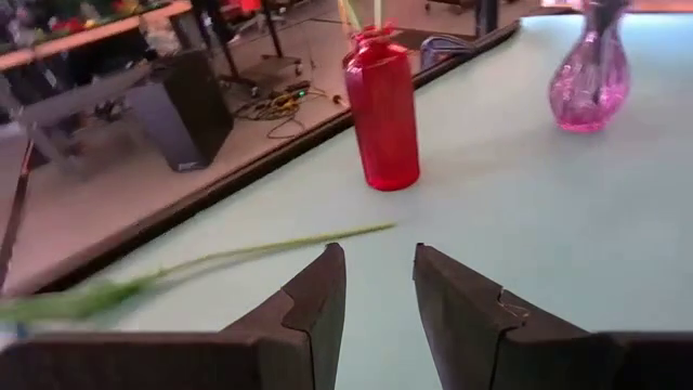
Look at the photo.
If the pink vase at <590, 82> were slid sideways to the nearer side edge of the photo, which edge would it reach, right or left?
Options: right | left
right
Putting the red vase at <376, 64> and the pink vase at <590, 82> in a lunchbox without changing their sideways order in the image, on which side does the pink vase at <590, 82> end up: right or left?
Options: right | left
right
